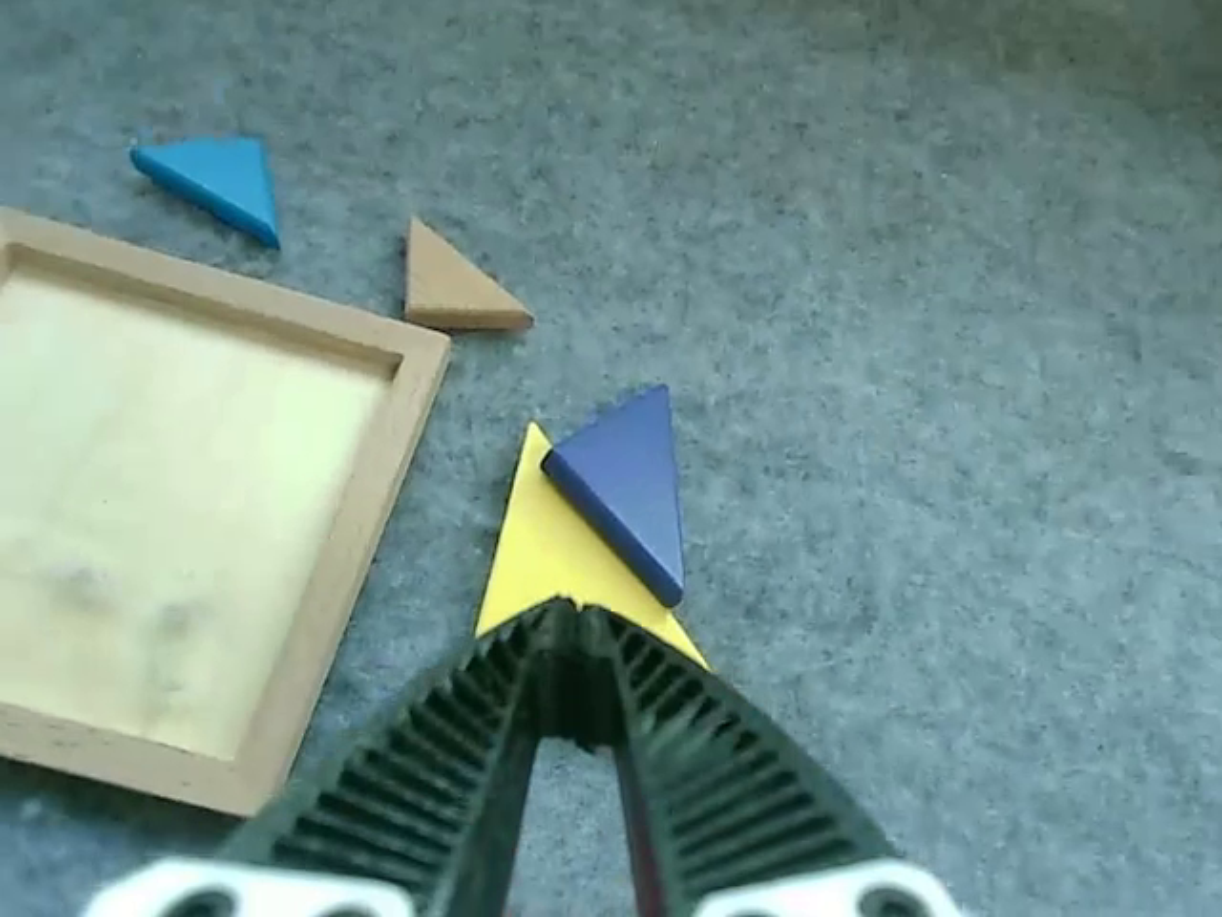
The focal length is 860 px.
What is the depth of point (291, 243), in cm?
24.0
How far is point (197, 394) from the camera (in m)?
0.213
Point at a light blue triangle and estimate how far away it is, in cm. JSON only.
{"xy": [216, 182], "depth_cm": 23.4}
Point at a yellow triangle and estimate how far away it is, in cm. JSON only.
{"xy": [550, 554], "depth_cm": 20.8}
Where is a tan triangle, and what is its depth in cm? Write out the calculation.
Position in the image: (453, 287)
Endpoints: (427, 326), (476, 265)
Size in pixels = √((476 − 427)² + (326 − 265)²) = 78 px
Physical size ≈ 2.2 cm
Depth = focal length × physical size / size in pixels = 860 × 2.2 / 78 = 24.3 cm
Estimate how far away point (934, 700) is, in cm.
21.7
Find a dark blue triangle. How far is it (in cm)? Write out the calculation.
Position in the image: (629, 484)
Endpoints: (571, 504), (679, 495)
Size in pixels = √((679 − 571)² + (504 − 495)²) = 108 px
Physical size ≈ 2.8 cm
Depth = focal length × physical size / size in pixels = 860 × 2.8 / 108 = 22.3 cm
